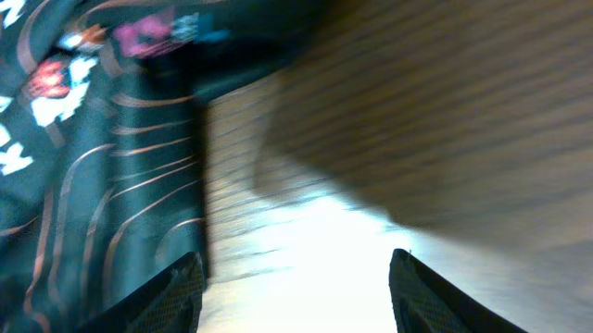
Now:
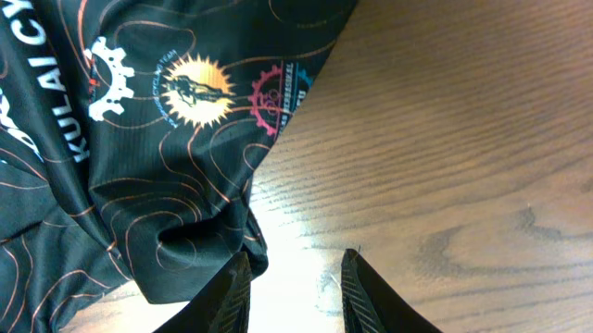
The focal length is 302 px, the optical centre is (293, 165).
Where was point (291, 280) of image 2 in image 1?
[277, 312]
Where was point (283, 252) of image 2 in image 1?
[256, 270]
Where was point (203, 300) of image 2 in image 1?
on the gripper
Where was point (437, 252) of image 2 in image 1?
[560, 286]
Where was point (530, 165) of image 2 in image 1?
out of view
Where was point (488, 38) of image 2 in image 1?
out of view
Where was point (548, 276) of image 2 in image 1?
out of view
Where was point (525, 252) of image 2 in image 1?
out of view
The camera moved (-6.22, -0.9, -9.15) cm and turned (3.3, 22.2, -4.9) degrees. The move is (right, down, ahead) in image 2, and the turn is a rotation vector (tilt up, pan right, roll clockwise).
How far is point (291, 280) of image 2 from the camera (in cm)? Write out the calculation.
Match in image 1: (277, 312)
Lens distortion: small
Corrected for the turn = (277, 312) rotated by (-3.3, -22.2, 4.9) degrees = (132, 345)
Disparity in x = 132 - 291 = -159 px
Pixels from centre = 132 - 293 = -161 px
Depth = (focal length · move right - pixels from centre · move ahead) / disparity = (302 · (-6.22) - (-161) · (-9.15)) / (-159) = (-1878.44 - 1473.15) / (-159) = -3351.59 / (-159) = 21.1 cm
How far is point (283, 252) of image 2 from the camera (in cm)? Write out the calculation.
Match in image 1: (256, 270)
Lens distortion: small
Corrected for the turn = (256, 270) rotated by (-3.3, -22.2, 4.9) degrees = (110, 297)
Disparity in x = 110 - 283 = -173 px
Pixels from centre = 110 - 293 = -183 px
Depth = (focal length · move right - pixels from centre · move ahead) / disparity = (302 · (-6.22) - (-183) · (-9.15)) / (-173) = (-1878.44 - 1674.45) / (-173) = -3552.89 / (-173) = 20.5 cm
